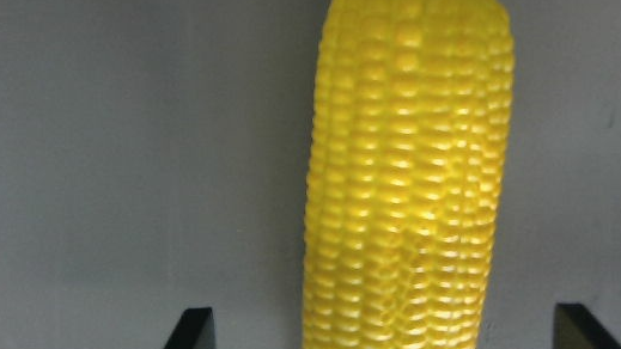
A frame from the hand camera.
The lateral offset of the corn at pixel <416, 63> from the gripper fingertips is 6 millimeters to the right.
The corn at pixel <416, 63> has a depth from the camera of 126 millimeters.
